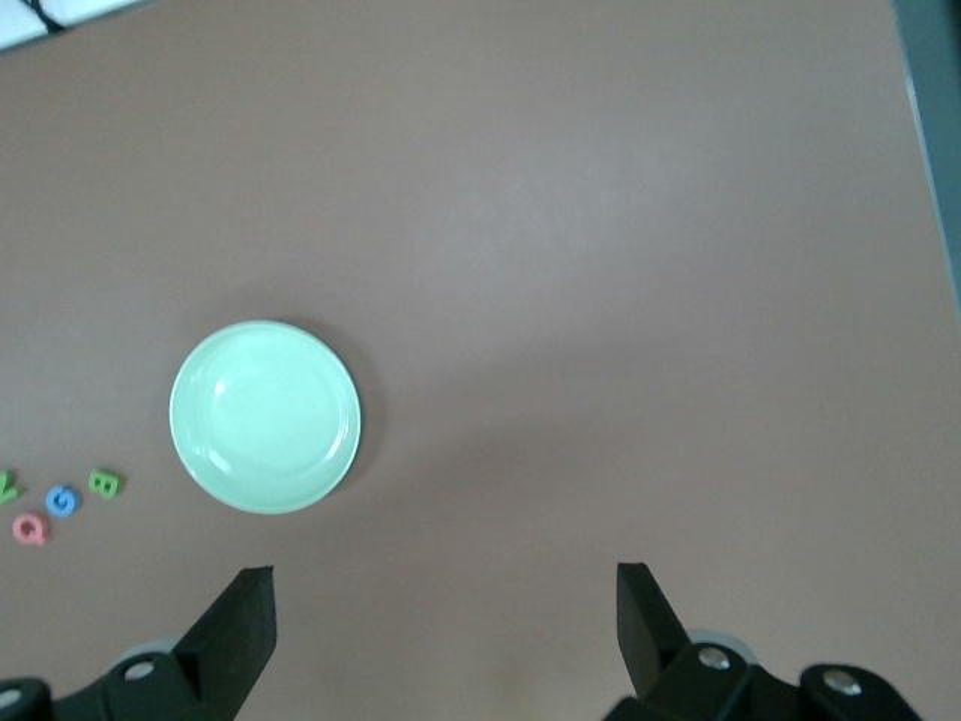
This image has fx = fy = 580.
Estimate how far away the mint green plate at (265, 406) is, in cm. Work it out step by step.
Actual span ≈ 20.0 cm
Edges: (265, 322), (265, 512)
Span in pixels = 512 - 322 = 190 px
Distance from the camera = focal length × actual span / span in pixels = 580 × 20.0 / 190 = 61.1 cm
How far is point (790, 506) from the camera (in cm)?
61.6
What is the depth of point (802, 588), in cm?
62.5
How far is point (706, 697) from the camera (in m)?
0.094
